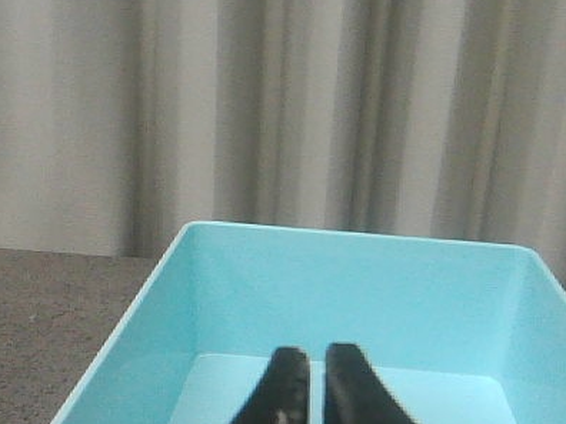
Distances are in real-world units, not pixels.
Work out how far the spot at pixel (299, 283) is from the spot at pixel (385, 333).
7.1 cm.
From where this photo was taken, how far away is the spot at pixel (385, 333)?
49.8 cm.
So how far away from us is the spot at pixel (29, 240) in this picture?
70.9 cm.
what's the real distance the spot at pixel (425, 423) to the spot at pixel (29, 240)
44.4 cm.
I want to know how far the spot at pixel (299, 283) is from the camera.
49.5 cm.
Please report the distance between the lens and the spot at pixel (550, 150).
65.2 cm.
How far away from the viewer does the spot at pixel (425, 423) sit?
44.4 cm.
